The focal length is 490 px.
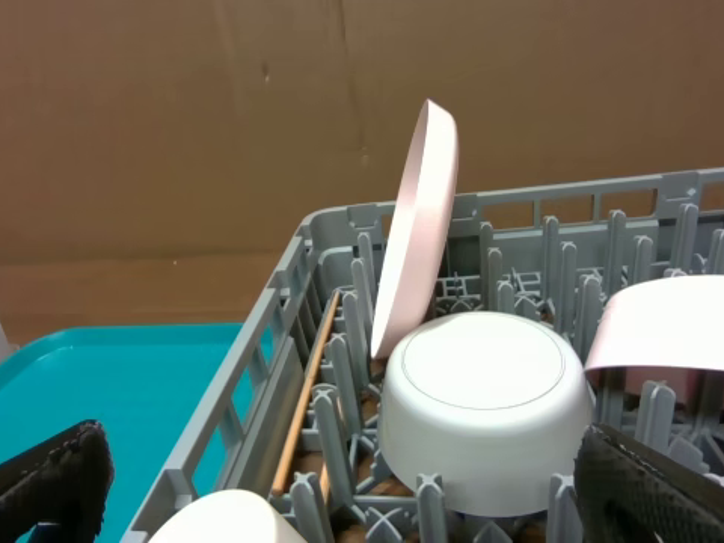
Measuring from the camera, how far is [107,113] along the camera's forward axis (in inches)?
25.09

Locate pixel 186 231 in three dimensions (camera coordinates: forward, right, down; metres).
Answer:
(0.699, -0.255, -0.058)

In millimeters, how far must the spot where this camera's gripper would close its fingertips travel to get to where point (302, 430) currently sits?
254

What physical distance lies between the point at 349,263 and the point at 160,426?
0.23 m

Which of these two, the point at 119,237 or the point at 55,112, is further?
the point at 119,237

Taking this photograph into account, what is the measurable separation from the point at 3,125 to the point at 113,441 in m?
0.57

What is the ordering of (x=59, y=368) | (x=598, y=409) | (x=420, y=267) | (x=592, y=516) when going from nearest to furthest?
1. (x=592, y=516)
2. (x=420, y=267)
3. (x=598, y=409)
4. (x=59, y=368)

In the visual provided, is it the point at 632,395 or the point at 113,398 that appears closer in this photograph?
the point at 632,395

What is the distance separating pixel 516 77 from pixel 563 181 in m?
0.13

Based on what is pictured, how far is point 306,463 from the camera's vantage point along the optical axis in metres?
0.32

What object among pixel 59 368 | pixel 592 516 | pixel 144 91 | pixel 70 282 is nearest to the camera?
pixel 592 516

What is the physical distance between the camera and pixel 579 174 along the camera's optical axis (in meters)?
0.56

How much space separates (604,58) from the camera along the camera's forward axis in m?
0.50

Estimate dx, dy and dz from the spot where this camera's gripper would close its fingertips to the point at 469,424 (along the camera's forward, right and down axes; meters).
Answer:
(0.127, 0.053, 0.034)

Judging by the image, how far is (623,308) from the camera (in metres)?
0.26

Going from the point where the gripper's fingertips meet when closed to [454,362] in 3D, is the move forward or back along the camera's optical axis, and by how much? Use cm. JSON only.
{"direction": "forward", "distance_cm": 15.9}

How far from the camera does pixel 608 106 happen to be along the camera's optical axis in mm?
525

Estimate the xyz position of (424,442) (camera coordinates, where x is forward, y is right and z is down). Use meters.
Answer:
(0.233, 0.029, 0.081)

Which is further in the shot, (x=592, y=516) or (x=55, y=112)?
(x=55, y=112)

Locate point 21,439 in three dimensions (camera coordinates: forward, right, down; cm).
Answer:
(38.5, -27.8, 13.7)

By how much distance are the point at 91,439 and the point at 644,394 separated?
0.24 m

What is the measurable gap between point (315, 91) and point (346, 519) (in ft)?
1.51

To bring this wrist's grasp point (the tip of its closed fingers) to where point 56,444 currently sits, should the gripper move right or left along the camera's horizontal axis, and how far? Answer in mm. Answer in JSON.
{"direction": "left", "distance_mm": 46}

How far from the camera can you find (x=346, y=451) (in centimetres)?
26.8

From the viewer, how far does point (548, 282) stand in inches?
17.61

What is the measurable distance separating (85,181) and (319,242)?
433 millimetres

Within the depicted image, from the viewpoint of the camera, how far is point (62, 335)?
506mm
